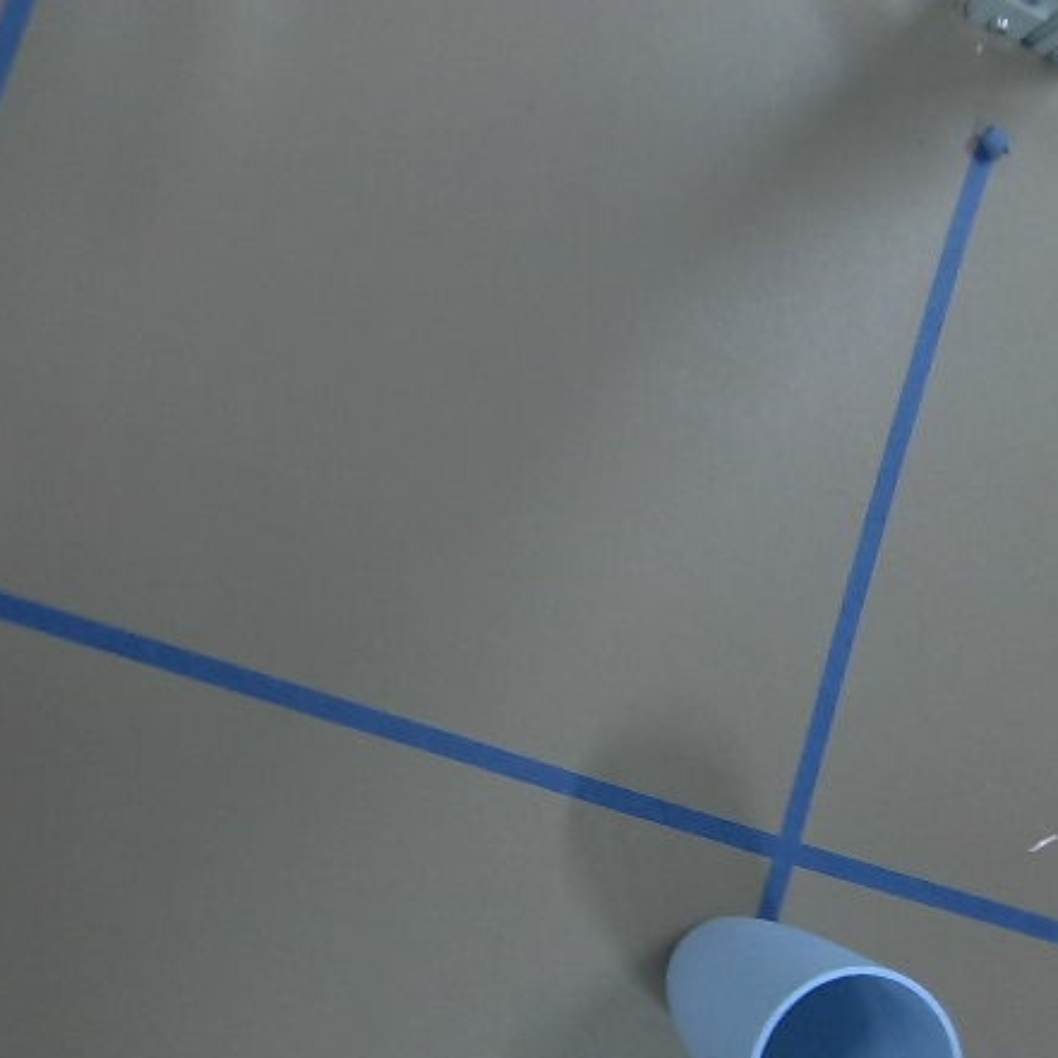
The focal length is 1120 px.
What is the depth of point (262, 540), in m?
0.44
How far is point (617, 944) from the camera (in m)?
0.46
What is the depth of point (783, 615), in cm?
47.9
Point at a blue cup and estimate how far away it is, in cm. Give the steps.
Location: (814, 1042)
Edge pixels: (680, 1034), (956, 1034)
Apparent size = 956 − 680 = 276 px
True size ≈ 9.9 cm
Depth = focal length × true size ÷ apparent size = 1120 × 9.9 ÷ 276 = 40.2 cm
